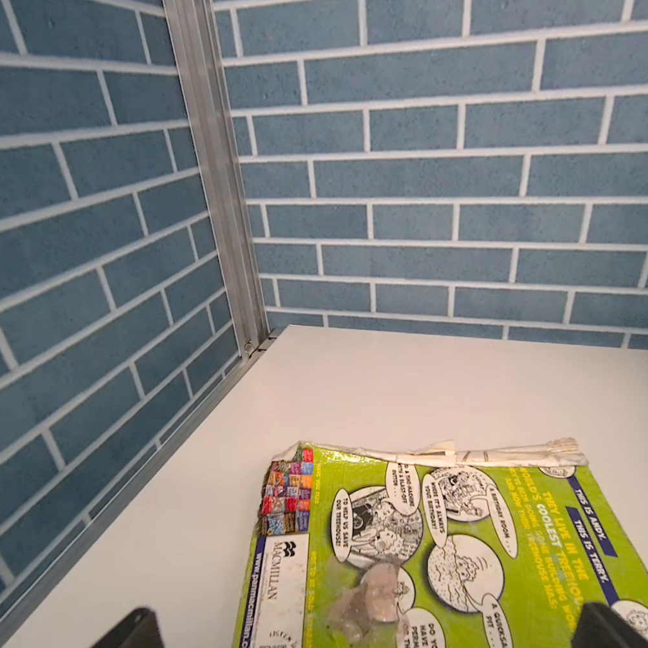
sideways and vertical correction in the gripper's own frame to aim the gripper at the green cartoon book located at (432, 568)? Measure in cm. right 3.2; down 8.9
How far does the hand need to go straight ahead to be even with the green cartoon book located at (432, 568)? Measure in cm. 8.5
